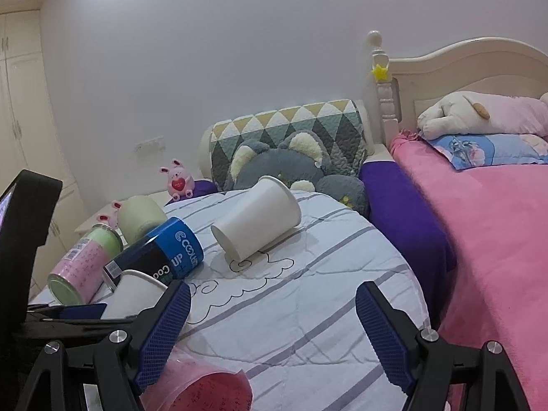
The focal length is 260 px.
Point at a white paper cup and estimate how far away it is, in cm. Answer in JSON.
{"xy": [268, 209], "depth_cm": 28.1}
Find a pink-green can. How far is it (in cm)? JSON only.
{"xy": [74, 280], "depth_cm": 24.1}
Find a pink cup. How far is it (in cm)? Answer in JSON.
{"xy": [197, 406], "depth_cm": 13.8}
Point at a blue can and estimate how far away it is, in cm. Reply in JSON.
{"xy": [169, 252], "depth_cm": 26.1}
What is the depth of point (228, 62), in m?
1.05
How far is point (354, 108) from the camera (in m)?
0.96
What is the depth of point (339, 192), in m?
0.81
